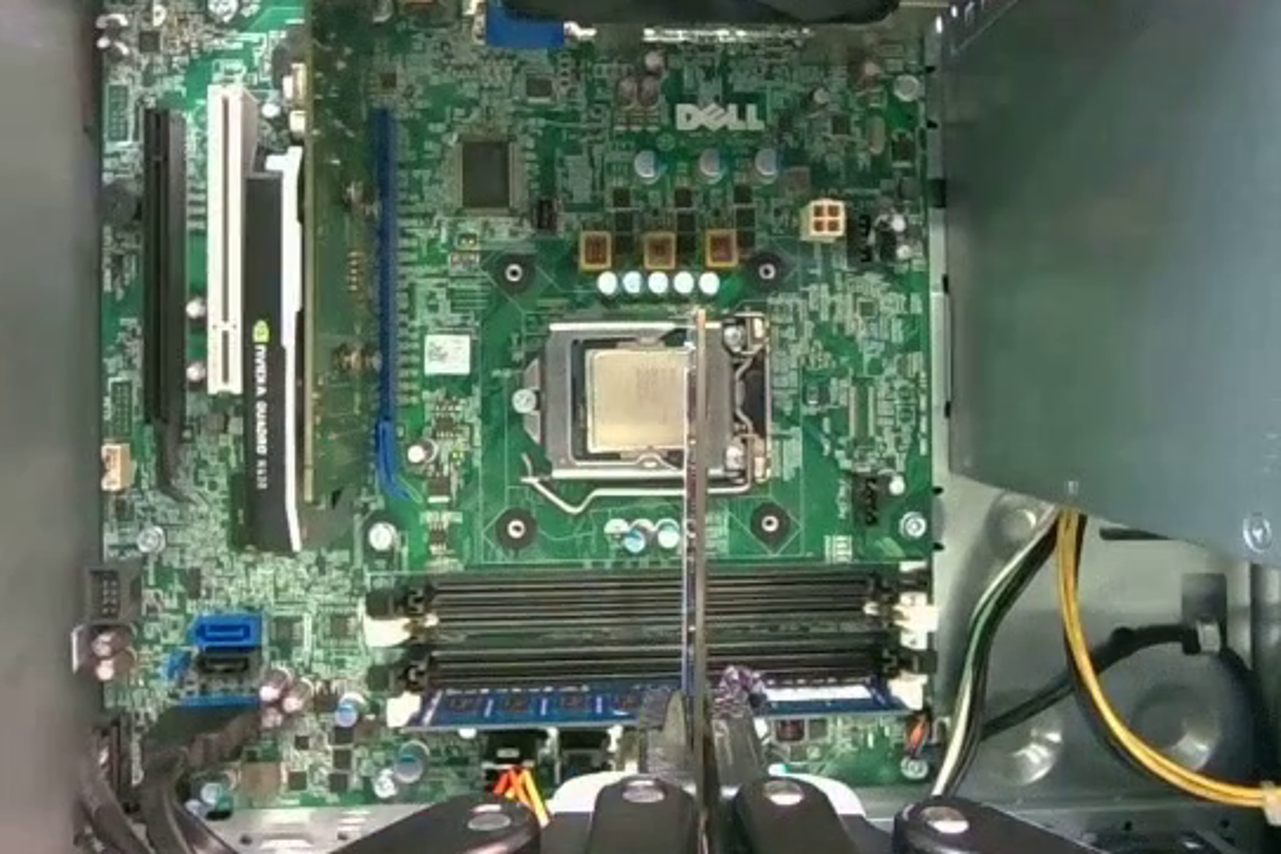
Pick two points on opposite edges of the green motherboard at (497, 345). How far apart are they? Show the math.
Actual size ≈ 24.1 cm
Opposite edges: (104, 340), (927, 351)
Size in pixels = √((927 - 104)² + (351 - 340)²) = 823 px
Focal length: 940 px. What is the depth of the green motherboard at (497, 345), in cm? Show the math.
Depth = focal length · actual size / size in pixels = 940 · 24.1 / 823 = 27.5 cm
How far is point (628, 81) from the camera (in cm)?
26.9
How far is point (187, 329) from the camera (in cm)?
26.4
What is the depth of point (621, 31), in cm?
27.7
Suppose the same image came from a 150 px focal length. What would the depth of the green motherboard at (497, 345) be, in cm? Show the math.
Depth = focal length · actual size / size in pixels = 150 · 24.1 / 823 = 4.4 cm
